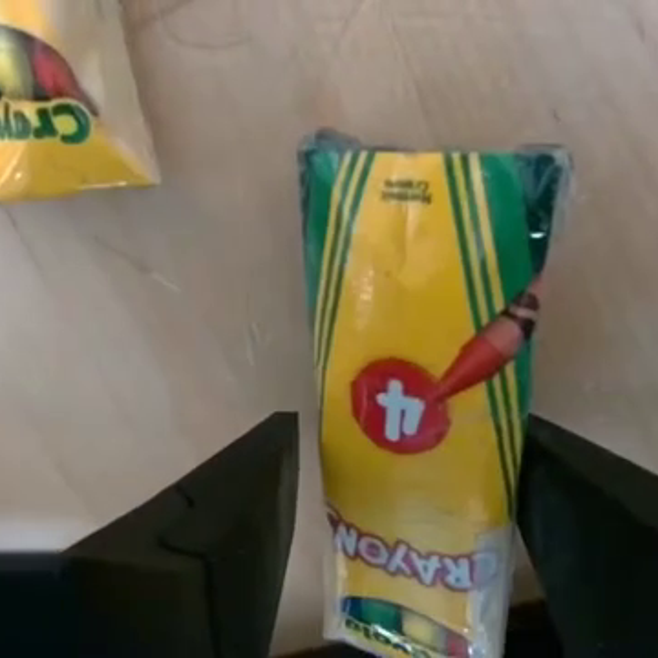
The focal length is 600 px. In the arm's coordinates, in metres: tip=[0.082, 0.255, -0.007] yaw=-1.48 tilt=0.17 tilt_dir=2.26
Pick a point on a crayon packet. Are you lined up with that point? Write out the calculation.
Crayon packet: pixel (423, 388)
Going straight down, the gripper lands at: (396, 436)
Offset right in the image ≈ 0.004 m
Offset up in the image ≈ 0.023 m
Image right, in the arm's axes = (cos(yaw), sin(yaw)) = (cos(-1.48), sin(-1.48)) = (0.091, -0.996)
Image up, in the arm's axes = (-sin(yaw), cos(yaw)) = (0.996, 0.091)
Move = offset right * image right + offset up * image up = 0.004 * (0.091, -0.996) + 0.023 * (0.996, 0.091) = (0.023, -0.002) m
Goal = tip + move = (0.082, 0.255) + (0.023, -0.002) = (0.105, 0.253) m
Distance to move = sqrt(0.023^2 + (-0.002)^2) = 0.023 m
Lined up (within 0.02 m)? 0.023 >= 0.02, so no
